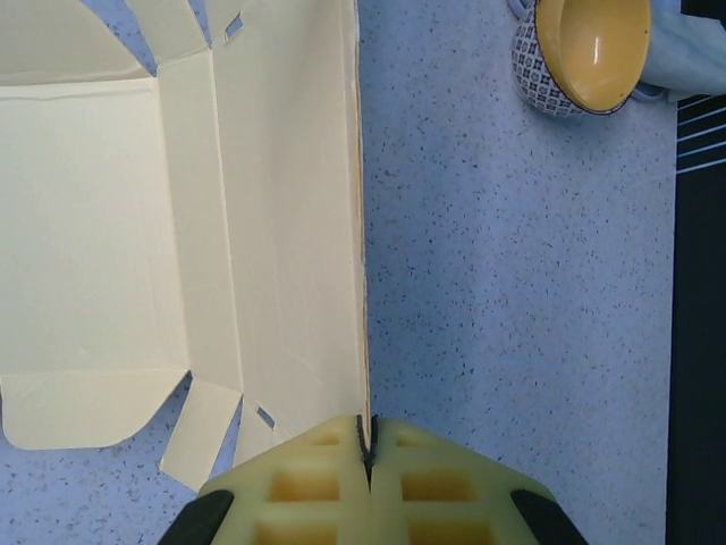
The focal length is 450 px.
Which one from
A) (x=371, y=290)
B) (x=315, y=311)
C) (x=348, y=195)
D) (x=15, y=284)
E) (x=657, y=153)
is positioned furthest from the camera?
(x=657, y=153)

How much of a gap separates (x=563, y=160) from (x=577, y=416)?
237mm

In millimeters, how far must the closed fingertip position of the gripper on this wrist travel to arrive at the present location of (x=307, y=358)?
39

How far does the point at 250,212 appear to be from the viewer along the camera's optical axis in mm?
160

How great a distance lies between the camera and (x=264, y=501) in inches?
2.42

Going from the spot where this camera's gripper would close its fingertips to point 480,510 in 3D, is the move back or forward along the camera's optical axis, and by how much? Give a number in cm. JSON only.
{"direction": "back", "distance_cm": 3.5}

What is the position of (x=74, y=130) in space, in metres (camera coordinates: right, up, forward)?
(-0.147, 0.074, 0.222)

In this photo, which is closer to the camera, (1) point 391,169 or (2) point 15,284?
(2) point 15,284

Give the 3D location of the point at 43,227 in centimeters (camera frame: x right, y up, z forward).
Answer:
(-16.5, 2.5, 22.6)

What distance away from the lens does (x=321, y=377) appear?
117mm

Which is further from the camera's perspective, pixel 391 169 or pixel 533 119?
pixel 533 119

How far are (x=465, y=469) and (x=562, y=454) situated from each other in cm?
38.4

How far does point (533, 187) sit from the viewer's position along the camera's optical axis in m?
0.40

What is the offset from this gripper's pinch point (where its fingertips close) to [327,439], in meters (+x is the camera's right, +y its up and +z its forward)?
(-0.008, 0.005, -0.014)

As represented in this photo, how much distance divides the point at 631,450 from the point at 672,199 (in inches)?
10.58

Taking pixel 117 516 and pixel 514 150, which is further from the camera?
pixel 514 150

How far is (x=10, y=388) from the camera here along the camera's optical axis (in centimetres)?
23.1

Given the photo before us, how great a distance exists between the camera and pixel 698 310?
17.60 inches

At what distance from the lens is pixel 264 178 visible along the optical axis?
14.1 cm

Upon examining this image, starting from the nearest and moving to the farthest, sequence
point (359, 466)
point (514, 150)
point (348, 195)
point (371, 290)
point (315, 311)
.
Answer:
point (359, 466) → point (348, 195) → point (315, 311) → point (371, 290) → point (514, 150)

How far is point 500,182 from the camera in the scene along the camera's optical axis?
384 millimetres

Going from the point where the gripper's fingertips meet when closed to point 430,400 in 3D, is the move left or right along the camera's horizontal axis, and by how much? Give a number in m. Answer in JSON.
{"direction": "right", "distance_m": 0.049}

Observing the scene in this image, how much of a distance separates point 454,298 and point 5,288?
0.29 meters

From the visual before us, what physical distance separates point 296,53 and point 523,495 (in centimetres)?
10.5

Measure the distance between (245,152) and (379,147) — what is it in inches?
7.83

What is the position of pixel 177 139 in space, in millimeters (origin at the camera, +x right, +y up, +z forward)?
(-91, 67, 214)

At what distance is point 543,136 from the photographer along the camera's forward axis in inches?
16.07
